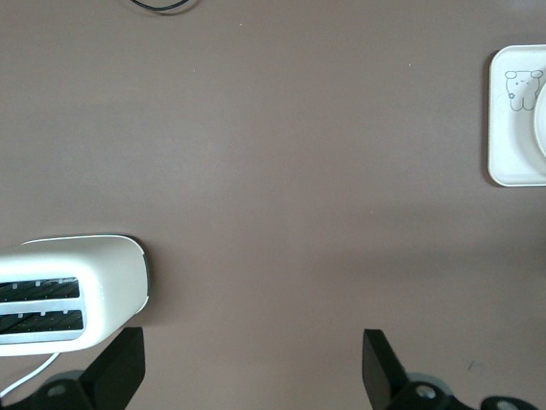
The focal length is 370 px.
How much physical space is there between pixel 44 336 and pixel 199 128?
0.36 meters

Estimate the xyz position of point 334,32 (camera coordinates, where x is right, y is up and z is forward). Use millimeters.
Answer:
(97, 274, 590)

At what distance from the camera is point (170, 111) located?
1.971 feet

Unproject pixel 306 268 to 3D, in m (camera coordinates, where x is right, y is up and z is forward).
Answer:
(0.056, -0.105, 0.613)

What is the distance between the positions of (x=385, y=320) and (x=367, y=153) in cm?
27.9

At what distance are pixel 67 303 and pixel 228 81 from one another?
0.40 m

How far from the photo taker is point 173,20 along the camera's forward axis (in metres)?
0.59

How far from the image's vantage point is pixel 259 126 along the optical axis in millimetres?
600

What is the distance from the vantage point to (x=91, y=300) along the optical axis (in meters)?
0.46

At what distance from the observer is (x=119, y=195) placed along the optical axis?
61.0cm

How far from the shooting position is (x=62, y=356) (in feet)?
2.06

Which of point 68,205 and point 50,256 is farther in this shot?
point 68,205

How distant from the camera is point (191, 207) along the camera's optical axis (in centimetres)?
61.0

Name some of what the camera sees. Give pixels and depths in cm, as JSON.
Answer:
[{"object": "toaster", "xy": [57, 298], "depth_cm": 49.2}, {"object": "tray", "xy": [513, 148], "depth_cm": 59.3}]

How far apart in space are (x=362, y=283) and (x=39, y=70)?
62.8 centimetres

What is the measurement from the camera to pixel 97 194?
0.61 m

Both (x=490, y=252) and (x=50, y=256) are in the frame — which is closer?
(x=50, y=256)
